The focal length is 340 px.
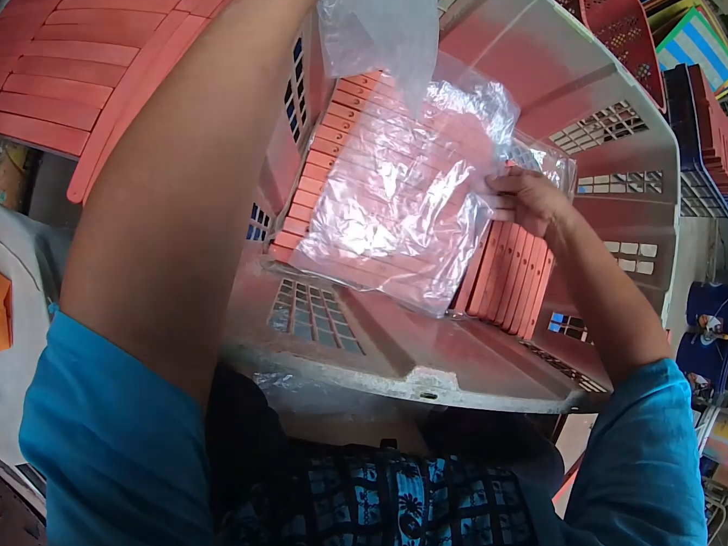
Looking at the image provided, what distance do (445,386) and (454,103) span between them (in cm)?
35.5

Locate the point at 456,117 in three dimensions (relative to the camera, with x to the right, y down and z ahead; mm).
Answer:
(118, -206, 392)

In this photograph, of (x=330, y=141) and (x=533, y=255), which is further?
(x=533, y=255)

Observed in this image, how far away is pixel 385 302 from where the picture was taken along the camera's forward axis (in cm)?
36.1

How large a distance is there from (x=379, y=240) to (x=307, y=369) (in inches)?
8.91

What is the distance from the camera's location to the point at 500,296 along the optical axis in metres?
0.43

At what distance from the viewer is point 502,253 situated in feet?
1.40

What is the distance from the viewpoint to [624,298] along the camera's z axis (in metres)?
0.25

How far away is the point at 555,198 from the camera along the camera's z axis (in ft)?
1.04

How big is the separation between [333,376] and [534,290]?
378 mm

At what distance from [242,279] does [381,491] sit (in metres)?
0.20

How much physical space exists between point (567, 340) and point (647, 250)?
20.4cm

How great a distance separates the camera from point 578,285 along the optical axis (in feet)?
0.99

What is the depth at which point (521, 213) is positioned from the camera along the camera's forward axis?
377 millimetres

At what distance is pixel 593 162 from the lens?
0.43m

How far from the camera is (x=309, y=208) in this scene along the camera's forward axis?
35.5 centimetres

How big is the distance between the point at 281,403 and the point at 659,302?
57.3cm

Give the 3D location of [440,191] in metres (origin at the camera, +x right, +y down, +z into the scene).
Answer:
(0.090, -0.097, 0.383)

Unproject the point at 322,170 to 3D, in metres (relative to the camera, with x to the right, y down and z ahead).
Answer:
(-0.047, -0.114, 0.359)
